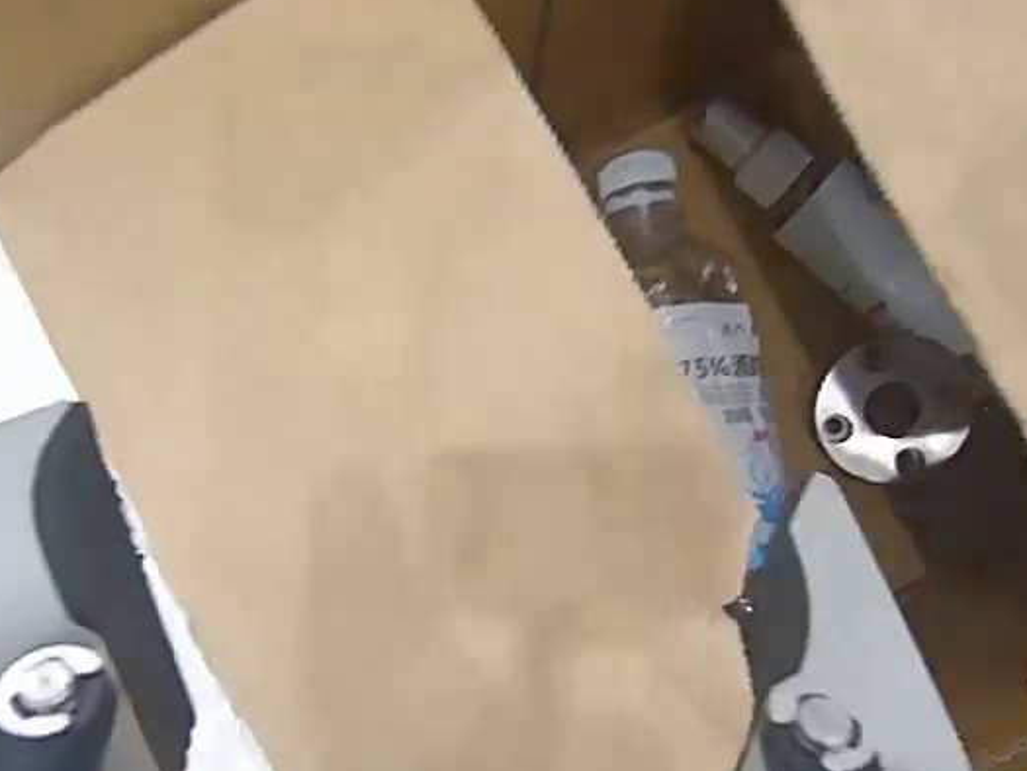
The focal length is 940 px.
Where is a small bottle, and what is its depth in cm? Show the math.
Pixel: (830, 214)
Edge pixels: (743, 112), (929, 339)
Size in the image = √((929 − 743)² + (339 − 112)²) = 293 px
Physical size ≈ 11.2 cm
Depth = focal length × physical size ÷ size in the image = 940 × 11.2 ÷ 293 = 35.9 cm
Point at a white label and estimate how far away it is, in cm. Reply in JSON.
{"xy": [709, 337], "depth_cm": 31.5}
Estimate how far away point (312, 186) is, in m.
0.209
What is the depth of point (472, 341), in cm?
20.2
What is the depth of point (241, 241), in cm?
20.7
